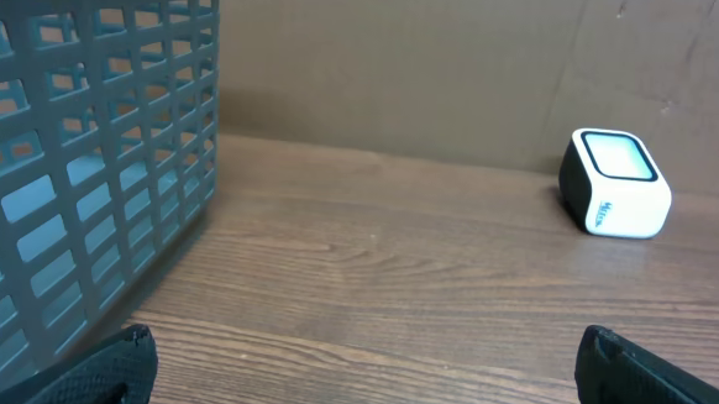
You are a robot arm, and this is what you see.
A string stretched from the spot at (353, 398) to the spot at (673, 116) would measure 57 centimeters.
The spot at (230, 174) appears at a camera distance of 53 centimeters.
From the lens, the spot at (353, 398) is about 26 centimeters away.
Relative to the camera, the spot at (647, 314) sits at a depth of 35 centimeters.
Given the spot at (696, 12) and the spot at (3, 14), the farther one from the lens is the spot at (696, 12).
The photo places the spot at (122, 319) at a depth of 30 centimeters.
